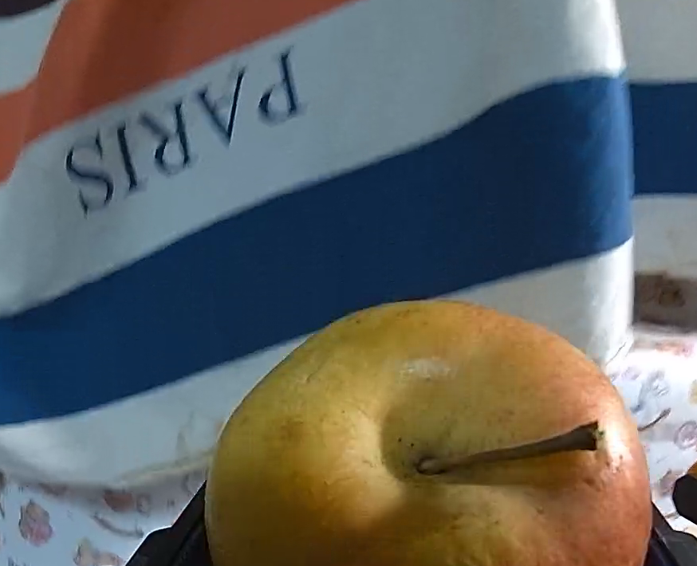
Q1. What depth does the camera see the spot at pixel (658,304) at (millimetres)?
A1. 341 mm

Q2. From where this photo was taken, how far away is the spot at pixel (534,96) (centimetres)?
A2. 15.3 cm

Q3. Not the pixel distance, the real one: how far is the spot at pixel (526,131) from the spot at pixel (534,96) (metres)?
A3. 0.013 m

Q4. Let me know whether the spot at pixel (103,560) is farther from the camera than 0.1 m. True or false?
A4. true

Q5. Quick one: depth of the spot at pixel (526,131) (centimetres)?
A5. 15.7 cm

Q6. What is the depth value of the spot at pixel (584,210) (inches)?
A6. 6.0 in

